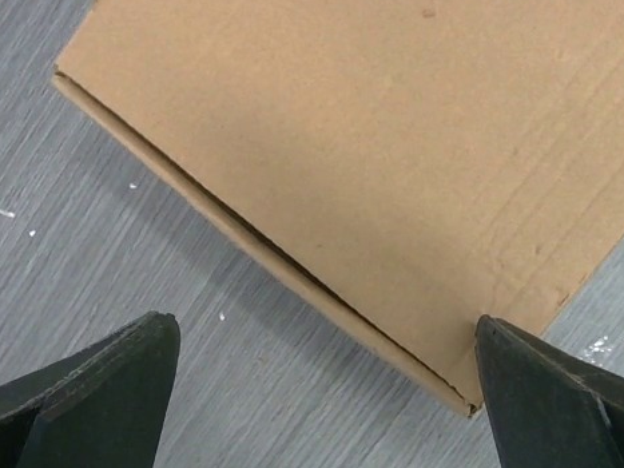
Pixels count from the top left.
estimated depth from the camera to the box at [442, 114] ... 0.156 m
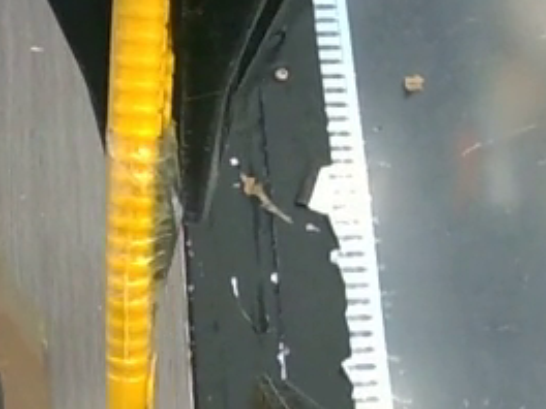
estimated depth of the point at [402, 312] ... 0.560 m
